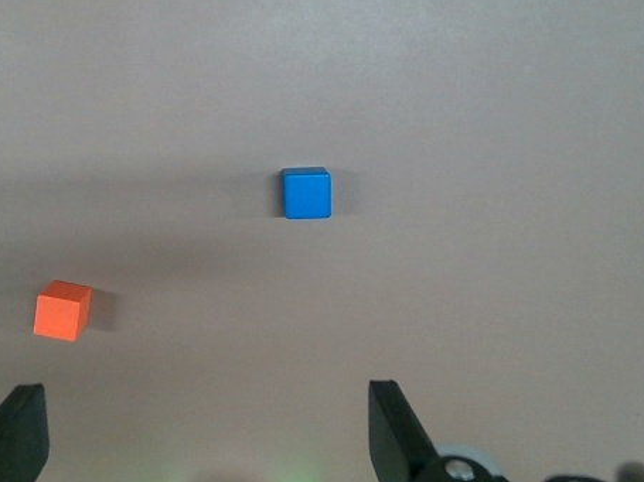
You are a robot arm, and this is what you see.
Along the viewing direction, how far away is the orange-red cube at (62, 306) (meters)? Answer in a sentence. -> Seen from the camera, the orange-red cube at (62, 306) lies at a depth of 0.624 m.
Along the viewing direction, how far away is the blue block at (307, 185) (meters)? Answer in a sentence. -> Seen from the camera, the blue block at (307, 185) lies at a depth of 0.590 m.
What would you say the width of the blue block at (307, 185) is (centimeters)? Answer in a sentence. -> Width-wise, the blue block at (307, 185) comes in at 4.9 cm.
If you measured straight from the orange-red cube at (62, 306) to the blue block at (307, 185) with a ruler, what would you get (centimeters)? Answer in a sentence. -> Taking depth into account, the orange-red cube at (62, 306) and the blue block at (307, 185) are 30.9 cm apart.
